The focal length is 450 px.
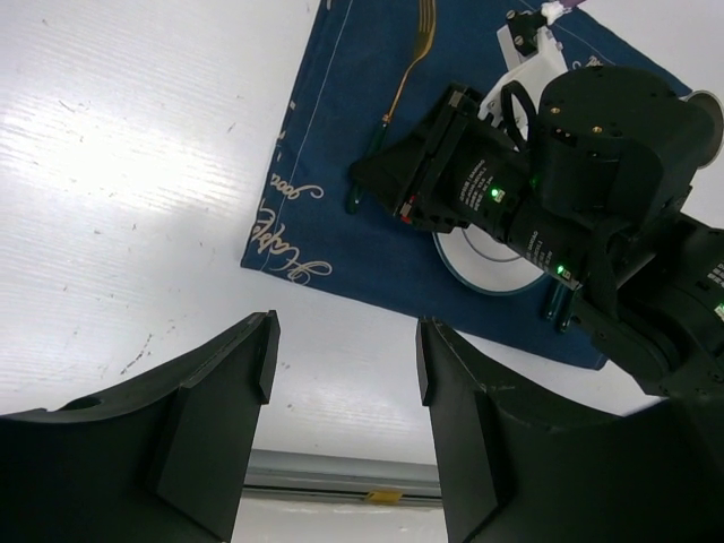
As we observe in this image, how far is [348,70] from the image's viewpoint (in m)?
0.389

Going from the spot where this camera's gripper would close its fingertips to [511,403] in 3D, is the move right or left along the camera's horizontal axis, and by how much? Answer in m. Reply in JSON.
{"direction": "right", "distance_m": 0.032}

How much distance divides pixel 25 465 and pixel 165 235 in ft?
1.104

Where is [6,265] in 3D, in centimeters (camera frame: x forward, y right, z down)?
(32.1, -26.0, -0.8)

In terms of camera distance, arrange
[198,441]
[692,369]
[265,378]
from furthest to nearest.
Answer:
[692,369]
[265,378]
[198,441]

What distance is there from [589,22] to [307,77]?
12.87 inches

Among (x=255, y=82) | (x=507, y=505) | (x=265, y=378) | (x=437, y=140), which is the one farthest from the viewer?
(x=255, y=82)

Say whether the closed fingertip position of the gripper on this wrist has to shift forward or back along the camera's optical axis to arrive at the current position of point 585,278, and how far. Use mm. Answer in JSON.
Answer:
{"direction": "forward", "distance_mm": 86}

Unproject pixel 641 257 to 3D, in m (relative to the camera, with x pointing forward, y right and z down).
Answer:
(0.234, 0.149, -0.010)

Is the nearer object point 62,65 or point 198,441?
point 198,441

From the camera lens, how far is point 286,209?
38.3 centimetres

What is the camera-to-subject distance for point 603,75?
0.206 meters

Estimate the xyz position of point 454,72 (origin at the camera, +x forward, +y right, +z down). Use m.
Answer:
(0.425, 0.089, -0.195)

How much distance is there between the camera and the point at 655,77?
198mm

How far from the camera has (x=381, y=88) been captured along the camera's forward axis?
0.402m

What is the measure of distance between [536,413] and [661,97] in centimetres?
18.8

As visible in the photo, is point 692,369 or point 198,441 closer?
point 198,441

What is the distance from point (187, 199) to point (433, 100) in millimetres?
244

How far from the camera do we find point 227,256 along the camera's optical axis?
37.8 cm

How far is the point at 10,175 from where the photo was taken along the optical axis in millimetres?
315

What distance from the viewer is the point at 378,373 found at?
44.5cm

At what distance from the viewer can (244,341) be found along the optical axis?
0.121 meters

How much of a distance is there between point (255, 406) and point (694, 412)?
0.386ft

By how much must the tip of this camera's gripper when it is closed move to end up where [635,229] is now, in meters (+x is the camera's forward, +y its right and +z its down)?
(0.063, 0.138, -0.039)

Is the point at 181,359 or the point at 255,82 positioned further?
the point at 255,82

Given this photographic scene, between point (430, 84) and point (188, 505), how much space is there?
16.32 inches

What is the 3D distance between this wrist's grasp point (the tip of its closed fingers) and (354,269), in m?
0.258
